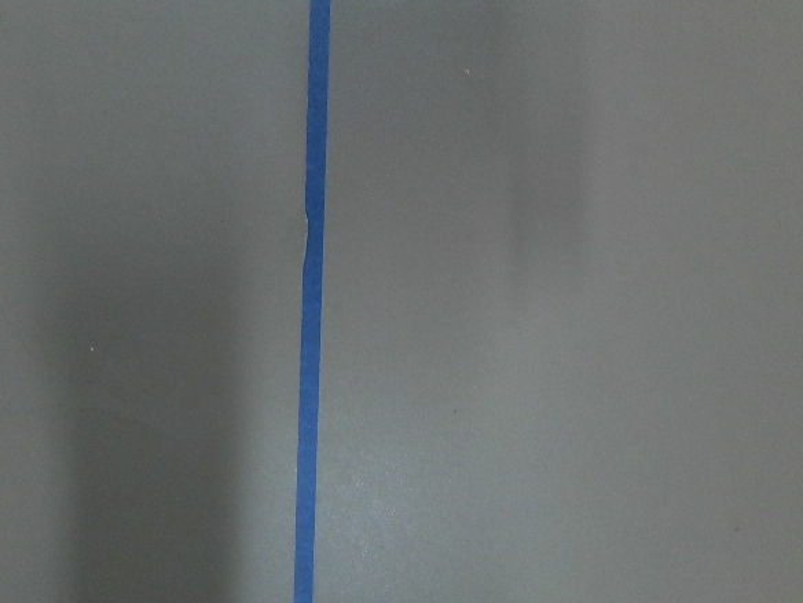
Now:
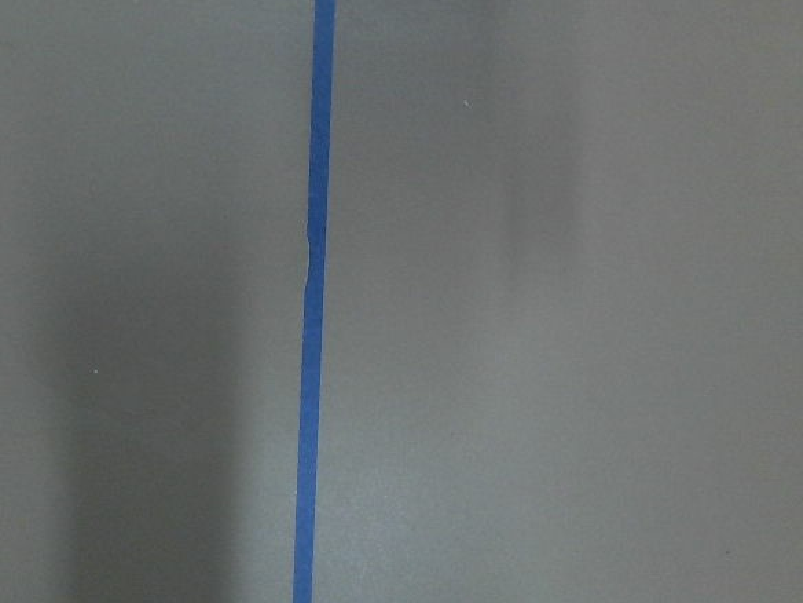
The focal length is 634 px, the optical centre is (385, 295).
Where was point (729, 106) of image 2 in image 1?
[739, 72]
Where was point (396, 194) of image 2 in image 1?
[396, 166]
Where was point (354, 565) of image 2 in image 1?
[355, 543]
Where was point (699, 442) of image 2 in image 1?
[707, 418]
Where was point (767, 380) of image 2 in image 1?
[778, 354]
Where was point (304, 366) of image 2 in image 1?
[303, 342]
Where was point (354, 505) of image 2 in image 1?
[355, 483]
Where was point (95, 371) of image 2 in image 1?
[92, 348]
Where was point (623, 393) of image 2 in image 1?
[629, 368]
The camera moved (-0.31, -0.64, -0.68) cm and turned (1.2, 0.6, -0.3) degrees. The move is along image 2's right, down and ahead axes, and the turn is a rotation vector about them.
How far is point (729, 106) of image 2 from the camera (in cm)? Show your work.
Same point in image 1: (739, 72)
Lens distortion: small
Corrected for the turn = (739, 72) rotated by (-1.2, -0.6, 0.3) degrees = (729, 90)
Parallax in y = 90 - 106 = -16 px
Pixels from centre = 90 - 295 = -205 px
Depth = (focal length * move down - pixels from centre * move ahead) / parallax = (634 * (-0.64) - (-205) * (-0.68)) / (-16) = (-405.76 - 139.4) / (-16) = -545.16 / (-16) = 34.1 cm
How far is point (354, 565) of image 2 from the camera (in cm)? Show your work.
Same point in image 1: (355, 543)
Lens distortion: small
Corrected for the turn = (355, 543) rotated by (-1.2, -0.6, 0.3) degrees = (347, 558)
Parallax in x = 347 - 354 = -7 px, too small to triangulate
Estimated depth ~ 33.9 cm
